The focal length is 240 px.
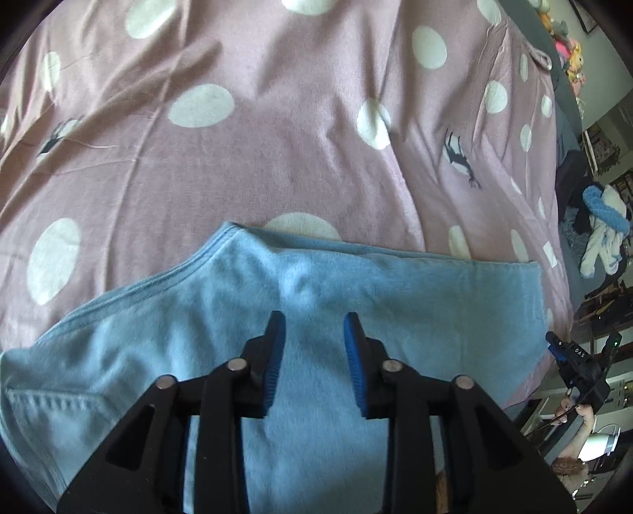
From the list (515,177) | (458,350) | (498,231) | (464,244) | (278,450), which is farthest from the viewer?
(515,177)

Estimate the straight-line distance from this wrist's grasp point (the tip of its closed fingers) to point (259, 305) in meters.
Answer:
0.034

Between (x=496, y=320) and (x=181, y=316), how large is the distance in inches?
12.41

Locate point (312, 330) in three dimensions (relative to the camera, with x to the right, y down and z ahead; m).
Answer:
(-0.003, 0.045, 0.146)

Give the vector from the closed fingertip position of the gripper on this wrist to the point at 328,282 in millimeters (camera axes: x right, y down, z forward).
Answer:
(7, -20, 14)

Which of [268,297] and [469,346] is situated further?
[469,346]

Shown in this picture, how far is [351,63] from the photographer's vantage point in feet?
0.672

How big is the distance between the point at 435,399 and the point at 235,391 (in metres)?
0.065

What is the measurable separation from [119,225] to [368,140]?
0.252m

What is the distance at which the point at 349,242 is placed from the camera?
18.3 cm

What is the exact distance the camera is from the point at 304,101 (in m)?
0.220

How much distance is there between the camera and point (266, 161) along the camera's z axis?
0.187 m

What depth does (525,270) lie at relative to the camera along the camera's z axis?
27.7cm

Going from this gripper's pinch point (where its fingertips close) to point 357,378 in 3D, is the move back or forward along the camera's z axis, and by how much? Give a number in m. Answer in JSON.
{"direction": "back", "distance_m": 0.050}

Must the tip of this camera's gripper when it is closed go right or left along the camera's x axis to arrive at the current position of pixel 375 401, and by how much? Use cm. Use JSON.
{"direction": "right", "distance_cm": 1.9}

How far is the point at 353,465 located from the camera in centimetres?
11.6

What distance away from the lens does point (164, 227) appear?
14.0cm

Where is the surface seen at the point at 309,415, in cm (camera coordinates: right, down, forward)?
(-0.4, 9.5, 12.4)

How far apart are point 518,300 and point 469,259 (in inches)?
4.81

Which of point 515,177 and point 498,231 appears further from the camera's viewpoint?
point 515,177

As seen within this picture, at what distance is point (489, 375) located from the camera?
19.7 centimetres

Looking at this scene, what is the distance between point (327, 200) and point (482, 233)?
237 millimetres

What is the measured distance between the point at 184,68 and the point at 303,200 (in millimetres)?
208

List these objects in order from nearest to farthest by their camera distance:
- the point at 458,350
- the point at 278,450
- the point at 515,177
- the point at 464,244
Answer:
the point at 278,450, the point at 458,350, the point at 464,244, the point at 515,177

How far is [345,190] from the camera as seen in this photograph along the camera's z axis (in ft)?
0.664

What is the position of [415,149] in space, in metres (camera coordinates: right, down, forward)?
(0.130, -0.145, 0.281)

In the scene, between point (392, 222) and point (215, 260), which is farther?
point (392, 222)
